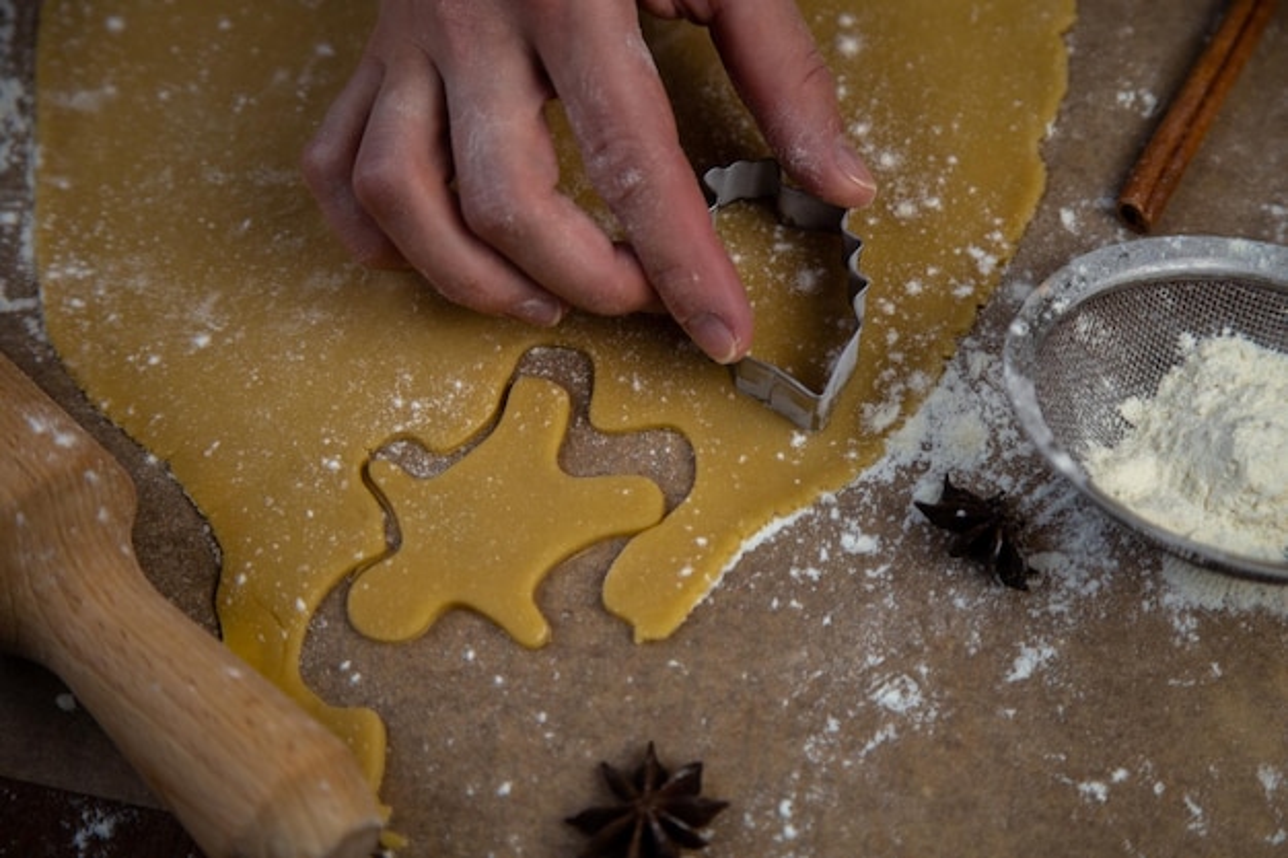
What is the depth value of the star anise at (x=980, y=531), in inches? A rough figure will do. 16 inches
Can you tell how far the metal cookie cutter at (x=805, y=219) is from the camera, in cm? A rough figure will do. 45 centimeters
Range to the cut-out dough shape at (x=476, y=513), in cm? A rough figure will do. 42 centimeters
